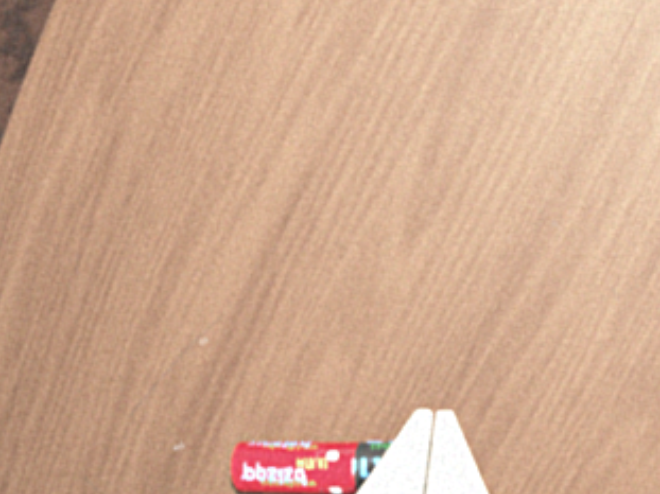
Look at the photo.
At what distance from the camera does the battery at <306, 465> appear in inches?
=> 9.0 inches
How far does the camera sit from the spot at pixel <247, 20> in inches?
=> 9.3 inches
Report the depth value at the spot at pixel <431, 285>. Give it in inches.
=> 8.9 inches
